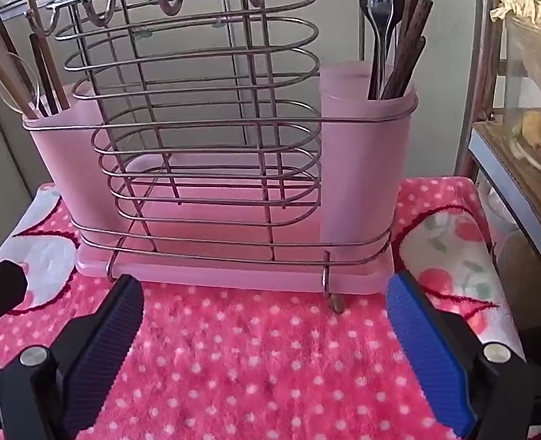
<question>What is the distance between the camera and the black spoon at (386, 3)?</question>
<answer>about 0.194 m</answer>
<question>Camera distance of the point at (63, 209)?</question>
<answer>about 0.411 m</answer>
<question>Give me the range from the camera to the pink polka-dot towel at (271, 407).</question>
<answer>about 0.234 m</answer>
